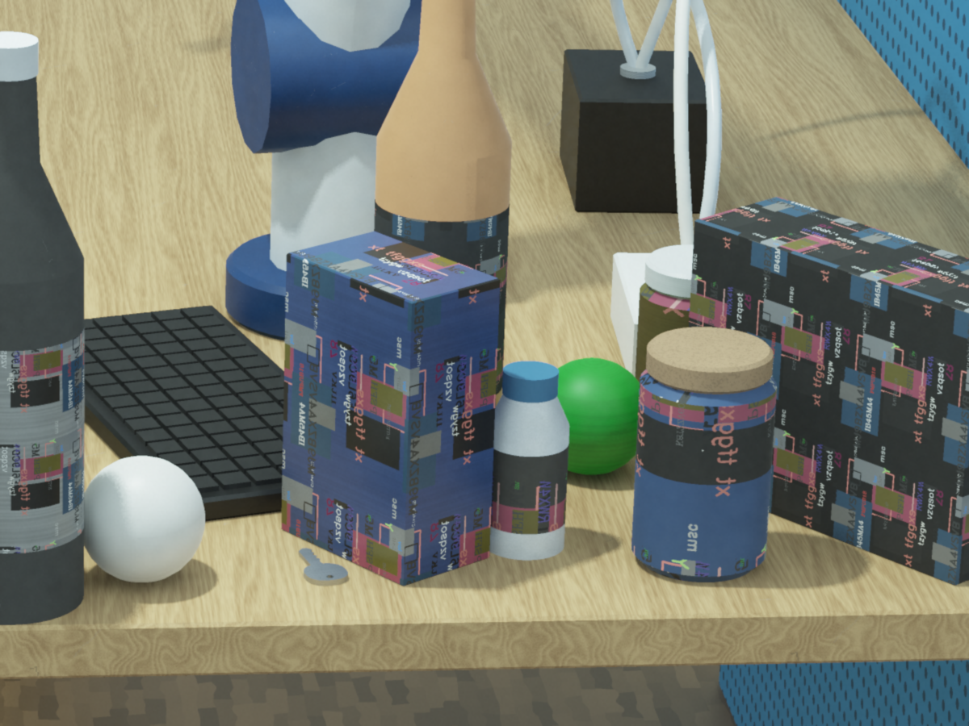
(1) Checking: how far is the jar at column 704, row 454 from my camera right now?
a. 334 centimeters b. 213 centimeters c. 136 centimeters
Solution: b.
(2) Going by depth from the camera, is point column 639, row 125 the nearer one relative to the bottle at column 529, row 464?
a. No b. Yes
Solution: a.
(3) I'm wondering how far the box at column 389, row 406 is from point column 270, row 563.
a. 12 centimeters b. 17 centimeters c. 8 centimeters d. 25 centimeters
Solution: a.
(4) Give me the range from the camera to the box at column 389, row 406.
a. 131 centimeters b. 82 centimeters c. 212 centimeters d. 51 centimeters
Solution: c.
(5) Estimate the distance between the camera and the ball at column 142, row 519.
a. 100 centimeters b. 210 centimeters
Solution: b.
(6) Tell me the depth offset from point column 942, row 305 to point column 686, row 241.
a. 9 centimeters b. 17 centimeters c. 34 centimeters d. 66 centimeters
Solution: c.
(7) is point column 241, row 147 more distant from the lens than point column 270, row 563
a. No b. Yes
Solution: b.
